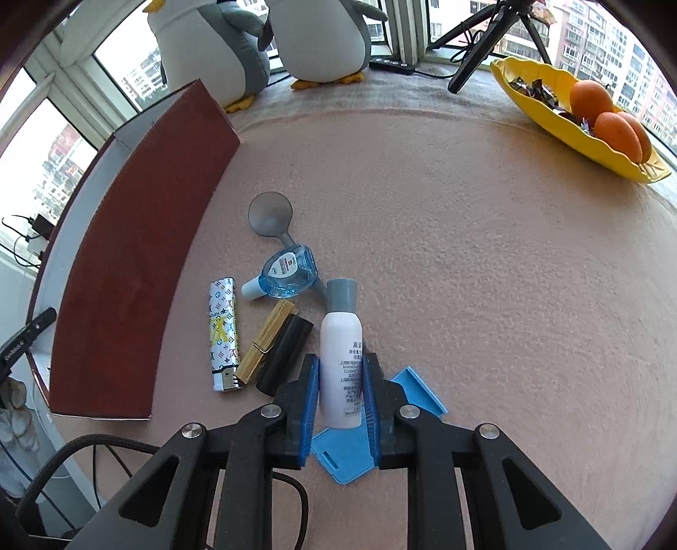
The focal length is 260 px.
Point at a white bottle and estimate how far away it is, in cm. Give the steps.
Position in the image: (340, 363)
Edge pixels: (319, 353), (361, 353)
Size in the image = 361 - 319 = 42 px
Actual size ≈ 1.9 cm
Distance from the camera = focal length · actual size / size in the image = 260 · 1.9 / 42 = 11.8 cm
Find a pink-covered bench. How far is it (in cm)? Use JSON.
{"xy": [486, 275], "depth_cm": 15.4}
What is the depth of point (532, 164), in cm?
17.4
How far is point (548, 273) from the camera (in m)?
0.143
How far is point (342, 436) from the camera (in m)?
0.136
